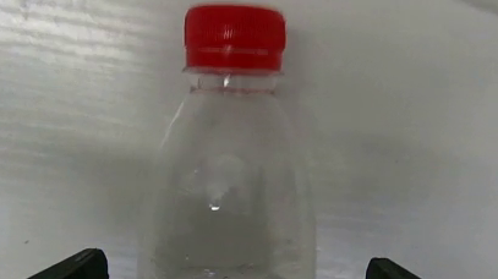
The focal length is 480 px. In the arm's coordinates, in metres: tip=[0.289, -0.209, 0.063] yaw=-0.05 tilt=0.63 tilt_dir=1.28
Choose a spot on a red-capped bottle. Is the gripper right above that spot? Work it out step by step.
Red-capped bottle: pixel (226, 242)
Where the gripper would land: (217, 216)
Gap right in the picture ~ 0.004 m
Gap up in the picture ~ -0.012 m
Picture right, in the arm's axes = (cos(yaw), sin(yaw)) = (cos(-0.05), sin(-0.05)) = (0.999, -0.050)
Picture up, in the arm's axes = (-sin(yaw), cos(yaw)) = (0.050, 0.999)
Move = gap right * picture right + gap up * picture up = 0.004 * (0.999, -0.050) + (-0.012) * (0.050, 0.999) = (0.003, -0.012) m
Goal = tip + move = (0.289, -0.209) + (0.003, -0.012) = (0.292, -0.221) m
Length of the move = sqrt(0.003**2 + (-0.012)**2) = 0.012 m
Lined up (within 0.02 m)? 0.012 < 0.02, so yes
